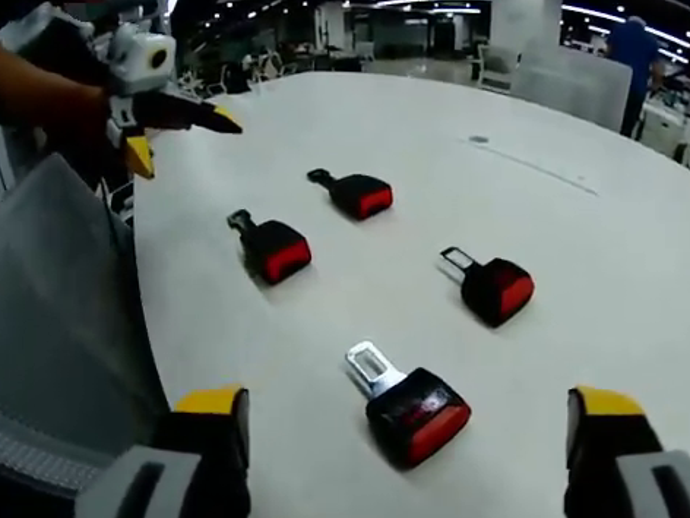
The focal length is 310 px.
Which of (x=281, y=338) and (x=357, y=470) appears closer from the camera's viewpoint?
(x=357, y=470)

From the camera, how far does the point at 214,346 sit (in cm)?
23.0

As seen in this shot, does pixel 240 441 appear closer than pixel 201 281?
Yes

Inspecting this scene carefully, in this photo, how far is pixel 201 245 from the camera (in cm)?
34.0

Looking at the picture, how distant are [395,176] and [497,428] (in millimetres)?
347

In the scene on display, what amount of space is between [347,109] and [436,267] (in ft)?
2.122

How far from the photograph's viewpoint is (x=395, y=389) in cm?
16.0

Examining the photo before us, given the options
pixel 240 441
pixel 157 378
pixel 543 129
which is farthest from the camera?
pixel 543 129

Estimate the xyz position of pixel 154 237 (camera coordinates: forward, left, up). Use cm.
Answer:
(36.7, 26.6, 2.8)

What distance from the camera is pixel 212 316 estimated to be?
0.835ft

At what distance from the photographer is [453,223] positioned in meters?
0.321

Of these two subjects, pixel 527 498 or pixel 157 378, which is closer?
pixel 527 498

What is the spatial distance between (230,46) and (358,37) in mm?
2608

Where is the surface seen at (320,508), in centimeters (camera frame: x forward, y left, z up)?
(13.4, 2.1, -14.1)

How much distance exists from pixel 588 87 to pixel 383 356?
3.717 feet

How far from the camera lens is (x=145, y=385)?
0.215 meters

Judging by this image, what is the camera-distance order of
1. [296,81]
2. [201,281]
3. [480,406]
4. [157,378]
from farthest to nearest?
[296,81]
[201,281]
[157,378]
[480,406]

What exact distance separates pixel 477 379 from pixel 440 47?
6448mm

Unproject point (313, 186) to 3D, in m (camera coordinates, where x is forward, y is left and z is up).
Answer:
(0.416, 0.045, 0.099)

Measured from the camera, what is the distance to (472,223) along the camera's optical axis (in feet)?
1.049

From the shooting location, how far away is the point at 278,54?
4.560 m

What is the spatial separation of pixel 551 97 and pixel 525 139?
0.551m

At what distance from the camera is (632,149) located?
53.5 centimetres
